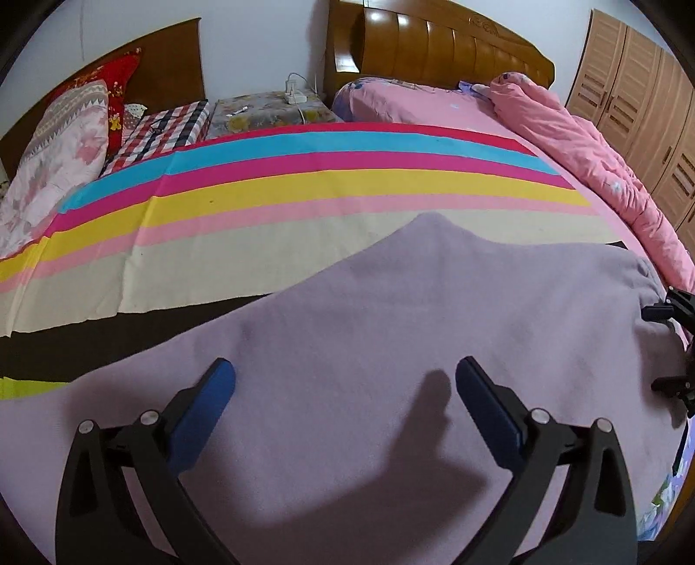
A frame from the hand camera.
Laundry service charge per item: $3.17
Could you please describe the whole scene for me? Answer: This is a bedroom seen from behind a dark gripper, with a lilac cloth spread over a bed that has a colourful striped cover. Behind it are pillows on the left, a small stand against the wall, and a second bed with pink bedding. A wardrobe with slatted doors stands on the right.
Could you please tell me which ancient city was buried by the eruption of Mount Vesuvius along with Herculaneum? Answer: Pompeii
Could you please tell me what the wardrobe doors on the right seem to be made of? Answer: The wardrobe doors seem to be made of wood.
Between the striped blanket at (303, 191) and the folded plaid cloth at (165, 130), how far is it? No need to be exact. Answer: about 1.01 m
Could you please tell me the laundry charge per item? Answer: $3.17 per item
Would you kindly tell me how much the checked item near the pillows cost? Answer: Sorry, the photo can't show its price.
